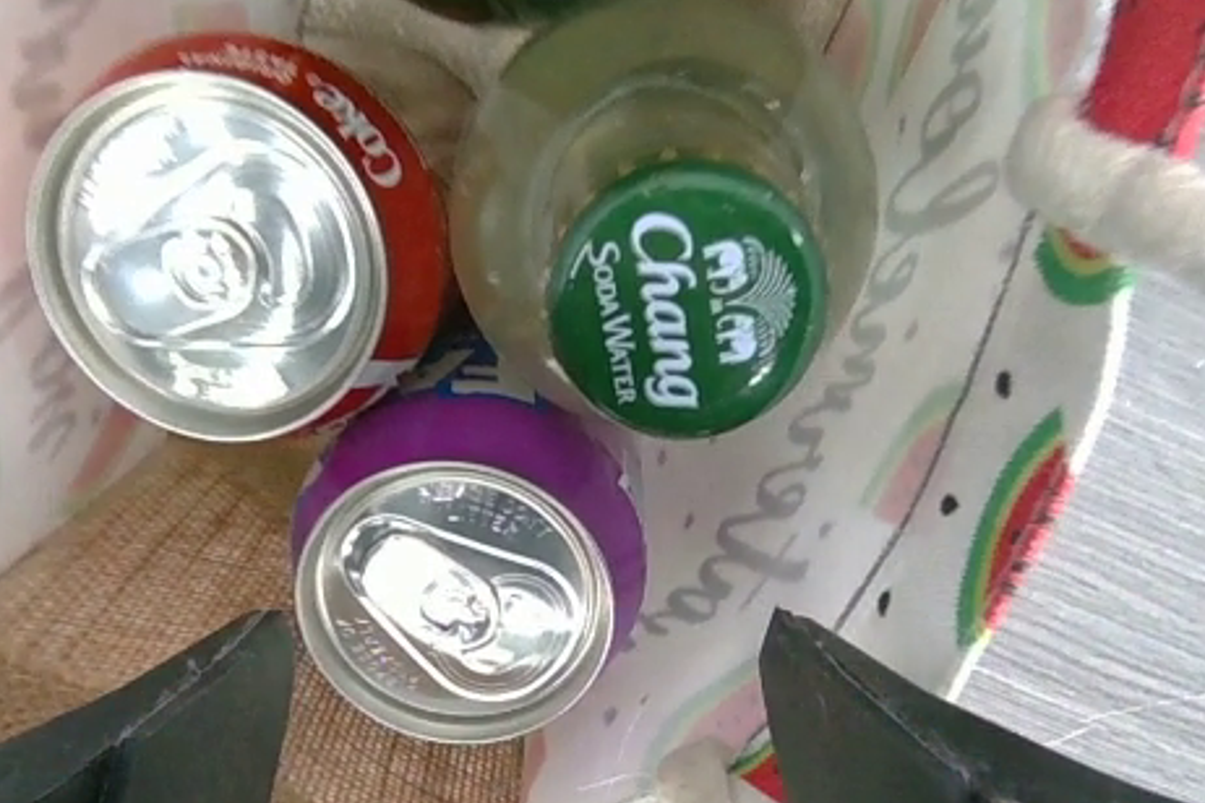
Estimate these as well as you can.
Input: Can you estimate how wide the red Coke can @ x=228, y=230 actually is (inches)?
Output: 2.4 inches
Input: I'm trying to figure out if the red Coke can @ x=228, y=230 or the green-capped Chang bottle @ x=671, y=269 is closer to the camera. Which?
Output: The green-capped Chang bottle
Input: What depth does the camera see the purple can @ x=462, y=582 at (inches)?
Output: 6.6 inches
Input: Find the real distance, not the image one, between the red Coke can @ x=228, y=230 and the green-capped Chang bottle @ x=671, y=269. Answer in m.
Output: 0.080 metres
